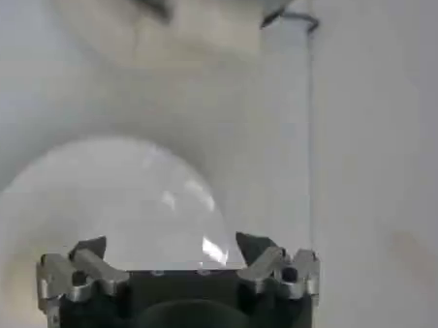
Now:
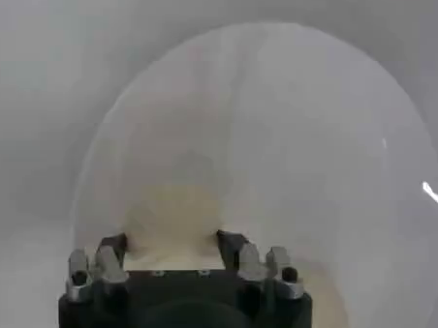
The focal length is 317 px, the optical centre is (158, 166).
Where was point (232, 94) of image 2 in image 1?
[86, 182]
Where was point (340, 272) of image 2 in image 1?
hidden
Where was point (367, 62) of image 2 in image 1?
[174, 161]
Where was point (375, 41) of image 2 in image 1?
[187, 143]
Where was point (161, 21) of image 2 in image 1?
[39, 133]
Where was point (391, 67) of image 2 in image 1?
[198, 159]
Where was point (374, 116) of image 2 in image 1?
[182, 194]
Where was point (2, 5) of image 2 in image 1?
out of view
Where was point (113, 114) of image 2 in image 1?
[0, 200]
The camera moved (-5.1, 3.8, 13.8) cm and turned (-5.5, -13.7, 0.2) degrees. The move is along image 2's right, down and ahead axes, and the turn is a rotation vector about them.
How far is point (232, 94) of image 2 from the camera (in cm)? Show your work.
In image 1: (86, 182)
Lens distortion: small
Without the rotation = (86, 182) rotated by (5.5, 13.7, -0.2) degrees = (163, 151)
Parallax in x = 163 - 232 = -69 px
Pixels from centre = 163 - 158 = 5 px
Depth = (focal length * move right - pixels from centre * move ahead) / parallax = (317 * (-5.1) - 5 * 13.8) / (-69) = (-1616.7 - 69) / (-69) = -1685.7 / (-69) = 24.4 cm
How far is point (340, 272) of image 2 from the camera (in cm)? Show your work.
In image 1: hidden, so can't triangulate
Depth ~ 26.7 cm
